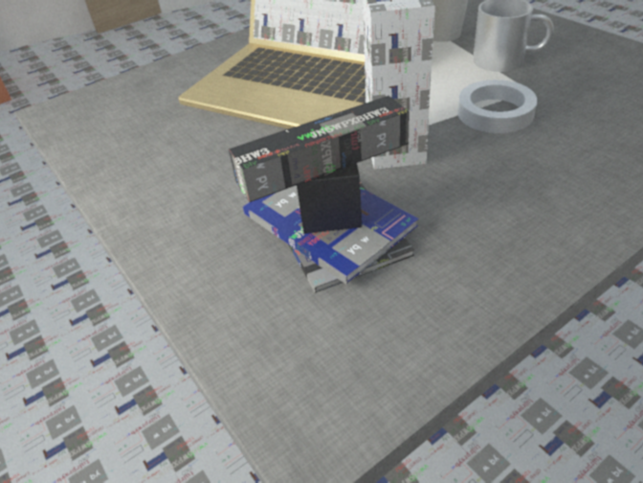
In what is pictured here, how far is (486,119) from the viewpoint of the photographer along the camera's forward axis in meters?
0.75

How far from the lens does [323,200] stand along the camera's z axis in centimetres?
58.4

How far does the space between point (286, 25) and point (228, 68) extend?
13.0cm

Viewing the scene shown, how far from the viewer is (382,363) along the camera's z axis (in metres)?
0.51

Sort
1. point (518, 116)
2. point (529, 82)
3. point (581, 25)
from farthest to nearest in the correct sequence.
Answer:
1. point (581, 25)
2. point (529, 82)
3. point (518, 116)

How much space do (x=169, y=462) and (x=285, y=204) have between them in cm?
90.3

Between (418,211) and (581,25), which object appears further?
(581,25)

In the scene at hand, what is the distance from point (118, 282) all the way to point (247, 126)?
1089mm

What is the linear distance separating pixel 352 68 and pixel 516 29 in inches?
10.14

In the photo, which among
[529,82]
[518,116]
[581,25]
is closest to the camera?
[518,116]

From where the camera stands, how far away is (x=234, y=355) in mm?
531

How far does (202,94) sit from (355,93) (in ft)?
0.81

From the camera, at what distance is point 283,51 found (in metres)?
0.98

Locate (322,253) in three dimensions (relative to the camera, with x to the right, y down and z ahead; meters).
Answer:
(0.002, 0.013, 0.591)

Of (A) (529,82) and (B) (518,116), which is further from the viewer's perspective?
(A) (529,82)

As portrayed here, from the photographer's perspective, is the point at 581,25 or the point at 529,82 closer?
the point at 529,82

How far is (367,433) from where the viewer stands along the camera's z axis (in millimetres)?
462

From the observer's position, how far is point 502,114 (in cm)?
75.0

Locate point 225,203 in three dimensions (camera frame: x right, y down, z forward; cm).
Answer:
(-12.1, -4.8, 70.0)

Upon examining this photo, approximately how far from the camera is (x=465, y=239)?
61.8cm

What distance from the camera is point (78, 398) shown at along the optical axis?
1.44 metres

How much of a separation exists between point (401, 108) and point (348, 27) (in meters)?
0.41

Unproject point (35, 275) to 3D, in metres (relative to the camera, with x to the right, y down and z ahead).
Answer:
(-0.917, 0.109, 1.790)
